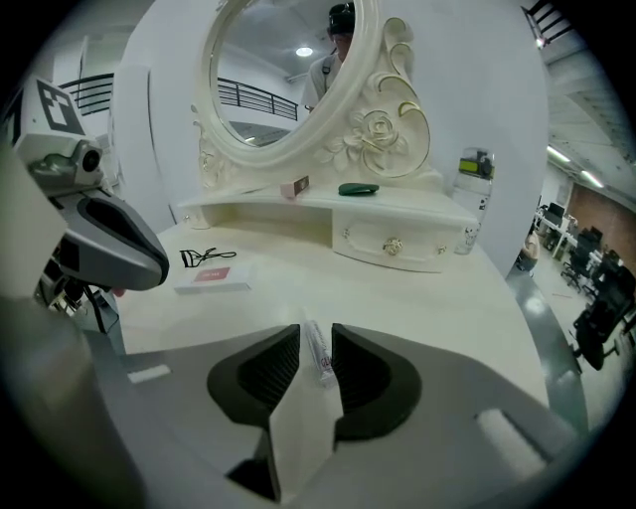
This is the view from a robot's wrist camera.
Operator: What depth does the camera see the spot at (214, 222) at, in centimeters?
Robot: 40.1 centimeters from the camera.
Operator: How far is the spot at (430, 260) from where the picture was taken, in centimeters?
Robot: Maybe 16.8 centimeters.
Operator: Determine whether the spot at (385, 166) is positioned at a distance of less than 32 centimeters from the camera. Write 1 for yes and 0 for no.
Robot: 1
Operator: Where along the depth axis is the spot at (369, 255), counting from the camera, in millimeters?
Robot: The depth is 201 millimeters.
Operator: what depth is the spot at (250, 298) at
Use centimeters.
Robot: Estimated at 16.8 centimeters.
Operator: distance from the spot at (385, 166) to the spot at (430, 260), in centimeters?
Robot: Around 17.4 centimeters.
